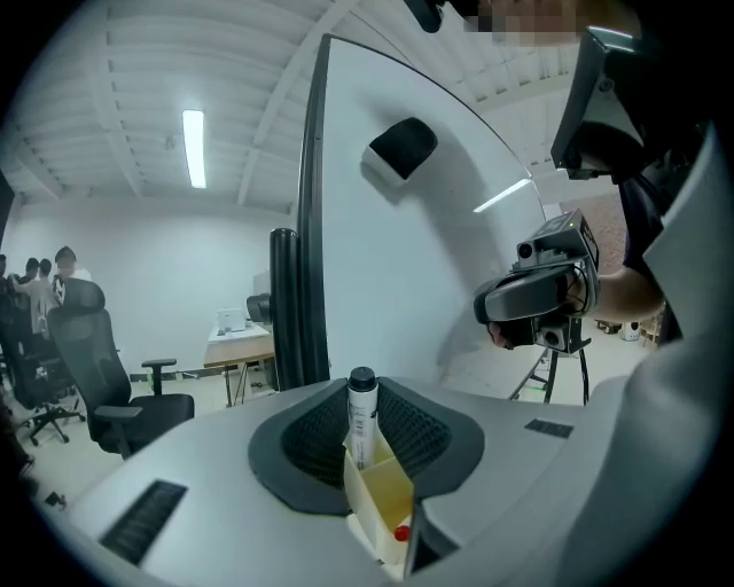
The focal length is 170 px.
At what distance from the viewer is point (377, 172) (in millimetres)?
167

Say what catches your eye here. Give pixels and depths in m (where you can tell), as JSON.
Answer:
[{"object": "yellow box", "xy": [385, 498]}, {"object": "marker", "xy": [364, 420], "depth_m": 0.097}]

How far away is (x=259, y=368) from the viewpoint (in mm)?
1917

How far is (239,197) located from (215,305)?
1.753 metres

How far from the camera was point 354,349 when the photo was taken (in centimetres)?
14.8

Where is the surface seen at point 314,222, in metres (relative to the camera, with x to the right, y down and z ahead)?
(-0.042, -0.058, 0.139)

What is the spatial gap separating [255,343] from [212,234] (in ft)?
6.891

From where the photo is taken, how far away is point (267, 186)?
2.281 meters

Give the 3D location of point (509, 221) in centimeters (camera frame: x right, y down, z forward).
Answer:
(36.2, -17.1, 33.7)

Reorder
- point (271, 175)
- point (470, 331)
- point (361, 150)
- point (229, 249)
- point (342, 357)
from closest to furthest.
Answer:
point (342, 357)
point (361, 150)
point (470, 331)
point (271, 175)
point (229, 249)

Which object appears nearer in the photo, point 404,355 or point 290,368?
point 290,368

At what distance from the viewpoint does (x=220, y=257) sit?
86.86 inches

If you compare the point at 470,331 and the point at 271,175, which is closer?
the point at 470,331

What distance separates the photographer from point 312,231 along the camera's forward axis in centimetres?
13.8

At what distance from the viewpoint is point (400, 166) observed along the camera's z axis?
0.153 metres

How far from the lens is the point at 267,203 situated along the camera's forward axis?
2.645 m

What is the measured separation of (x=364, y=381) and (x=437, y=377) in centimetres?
14.1

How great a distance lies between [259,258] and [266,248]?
0.222m
